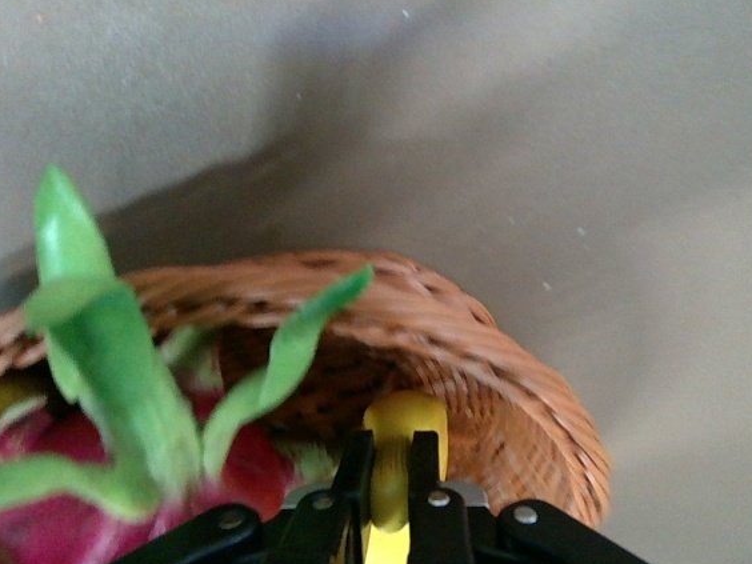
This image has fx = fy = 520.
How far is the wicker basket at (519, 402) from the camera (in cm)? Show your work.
Actual size ~ 15.4 cm
Opposite edges: (151, 269), (599, 441)
Size in pixels = sqrt((599 - 151)**2 + (441 - 269)**2) = 480 px
Distance = focal length * actual size / size in pixels = 520 * 15.4 / 480 = 16.7 cm
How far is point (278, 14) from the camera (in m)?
0.16
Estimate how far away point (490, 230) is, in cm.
20.5
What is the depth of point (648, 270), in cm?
21.8
